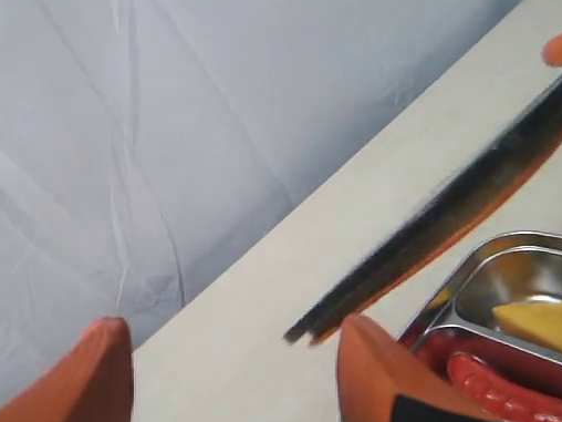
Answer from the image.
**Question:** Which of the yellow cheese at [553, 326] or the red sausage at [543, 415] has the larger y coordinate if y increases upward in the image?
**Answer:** the yellow cheese

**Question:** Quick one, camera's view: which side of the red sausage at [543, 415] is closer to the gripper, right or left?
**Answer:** left

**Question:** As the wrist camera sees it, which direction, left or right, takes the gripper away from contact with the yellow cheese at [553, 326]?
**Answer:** left

